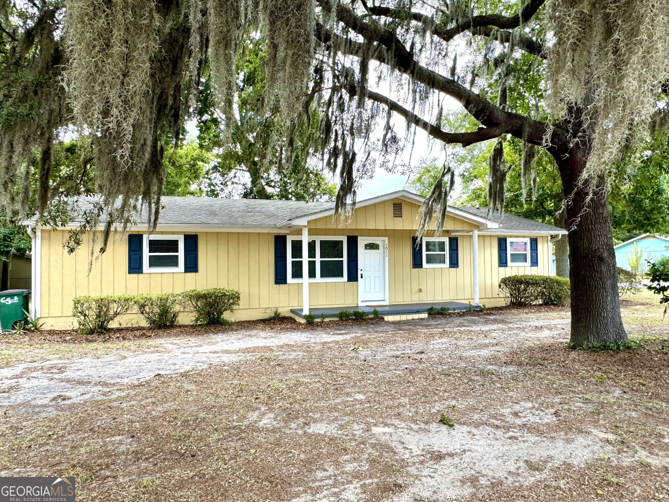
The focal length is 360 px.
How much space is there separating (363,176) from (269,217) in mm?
5219

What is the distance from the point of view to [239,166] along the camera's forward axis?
1906 cm

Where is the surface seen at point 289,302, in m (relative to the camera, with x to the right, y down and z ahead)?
(-1.23, 1.40, 9.98)

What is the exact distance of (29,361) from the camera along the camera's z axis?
573 centimetres

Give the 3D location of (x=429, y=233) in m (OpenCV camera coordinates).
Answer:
(2.87, -0.54, 11.01)

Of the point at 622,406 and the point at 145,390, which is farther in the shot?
the point at 145,390

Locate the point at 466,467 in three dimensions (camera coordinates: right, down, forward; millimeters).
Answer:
(906, 1483, 2504)

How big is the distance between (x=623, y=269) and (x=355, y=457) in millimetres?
19267

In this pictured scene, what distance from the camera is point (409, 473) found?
2.43m

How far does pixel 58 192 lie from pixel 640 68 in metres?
6.09

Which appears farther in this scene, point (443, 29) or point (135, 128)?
point (443, 29)

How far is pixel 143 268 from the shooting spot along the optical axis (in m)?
8.78

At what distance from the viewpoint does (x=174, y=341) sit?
725 cm

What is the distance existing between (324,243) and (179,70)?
7.00m

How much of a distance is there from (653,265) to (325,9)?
227 inches

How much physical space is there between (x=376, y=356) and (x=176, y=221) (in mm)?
6010

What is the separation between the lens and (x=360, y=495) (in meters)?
2.19

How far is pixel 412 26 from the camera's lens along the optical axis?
187 inches

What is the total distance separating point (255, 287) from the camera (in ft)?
31.7

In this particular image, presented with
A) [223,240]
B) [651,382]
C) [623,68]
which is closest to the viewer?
[623,68]

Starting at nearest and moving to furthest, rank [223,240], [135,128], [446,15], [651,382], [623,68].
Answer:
[623,68] < [135,128] < [651,382] < [446,15] < [223,240]

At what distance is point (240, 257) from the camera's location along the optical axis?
9578mm

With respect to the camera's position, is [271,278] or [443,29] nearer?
[443,29]
